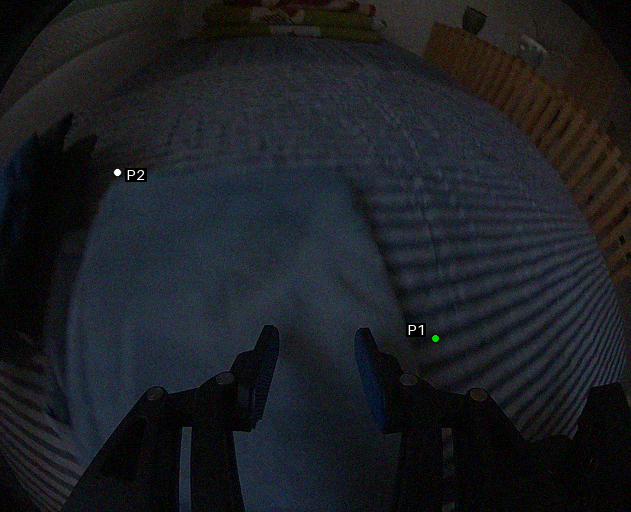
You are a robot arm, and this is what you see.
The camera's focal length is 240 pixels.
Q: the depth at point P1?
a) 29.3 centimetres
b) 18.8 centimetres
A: b
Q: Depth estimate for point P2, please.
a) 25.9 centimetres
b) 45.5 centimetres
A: a
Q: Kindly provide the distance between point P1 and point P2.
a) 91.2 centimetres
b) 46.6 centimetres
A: b
